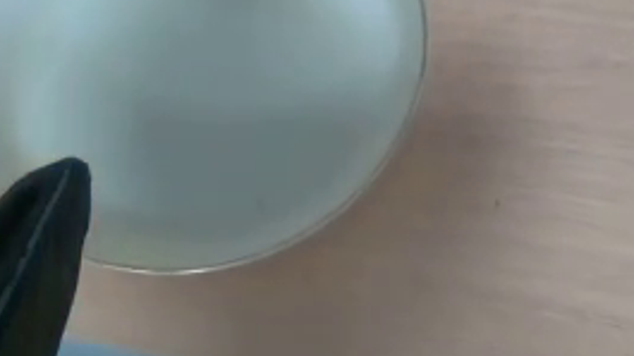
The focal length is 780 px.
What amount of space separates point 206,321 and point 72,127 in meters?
0.079

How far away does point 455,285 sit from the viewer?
22.9 centimetres

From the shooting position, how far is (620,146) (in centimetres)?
23.6

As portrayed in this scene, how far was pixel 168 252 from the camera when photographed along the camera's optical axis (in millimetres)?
229

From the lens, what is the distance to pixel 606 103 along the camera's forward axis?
0.795 feet

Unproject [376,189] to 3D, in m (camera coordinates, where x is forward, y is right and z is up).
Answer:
(0.243, 0.018, -0.004)

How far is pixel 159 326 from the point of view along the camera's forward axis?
0.238m

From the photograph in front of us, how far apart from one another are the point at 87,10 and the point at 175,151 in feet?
0.203

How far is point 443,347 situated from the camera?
0.732ft

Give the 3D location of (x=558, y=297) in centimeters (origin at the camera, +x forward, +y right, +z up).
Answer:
(22.3, 6.9, -3.4)

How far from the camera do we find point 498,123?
24.5 cm

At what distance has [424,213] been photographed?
0.780 ft

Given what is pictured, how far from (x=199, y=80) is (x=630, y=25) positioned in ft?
0.464

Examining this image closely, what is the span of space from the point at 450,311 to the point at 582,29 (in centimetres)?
10.2

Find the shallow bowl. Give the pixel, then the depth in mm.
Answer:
(194, 58), 267 mm
